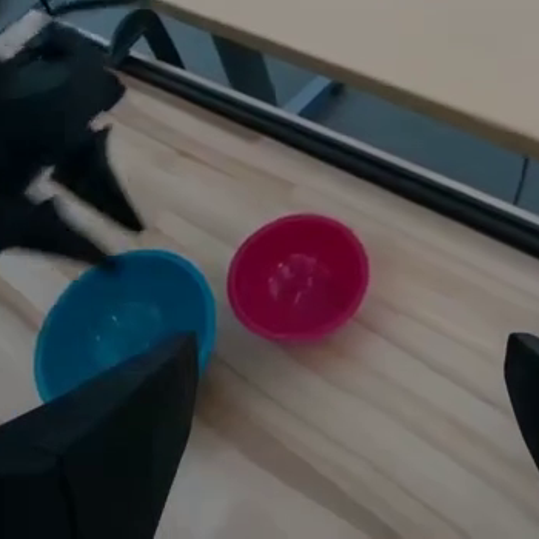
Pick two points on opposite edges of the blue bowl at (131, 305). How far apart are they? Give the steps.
Physical span ≈ 14.9 cm
Edge pixels: (39, 336), (213, 302)
Span in the image = √((213 − 39)² + (336 − 302)²) = 177 px
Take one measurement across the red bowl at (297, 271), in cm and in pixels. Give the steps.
Physical span ≈ 11.6 cm
Edge pixels: (228, 277), (368, 277)
Span in the image = 368 − 228 = 140 px
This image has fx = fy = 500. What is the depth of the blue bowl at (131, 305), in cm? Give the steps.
Distance from the camera = focal length × physical span ÷ span in the image = 500 × 14.9 ÷ 177 = 42.1 cm
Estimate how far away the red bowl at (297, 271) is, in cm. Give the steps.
Distance from the camera = focal length × physical span ÷ span in the image = 500 × 11.6 ÷ 140 = 41.4 cm
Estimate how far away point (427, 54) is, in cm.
52.1
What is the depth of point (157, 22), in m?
0.68
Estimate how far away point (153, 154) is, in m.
0.58
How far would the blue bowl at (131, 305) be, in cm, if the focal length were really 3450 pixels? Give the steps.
Distance from the camera = focal length × physical span ÷ span in the image = 3450 × 14.9 ÷ 177 = 290.4 cm
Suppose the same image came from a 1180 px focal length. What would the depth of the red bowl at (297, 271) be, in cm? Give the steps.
Distance from the camera = focal length × physical span ÷ span in the image = 1180 × 11.6 ÷ 140 = 97.8 cm
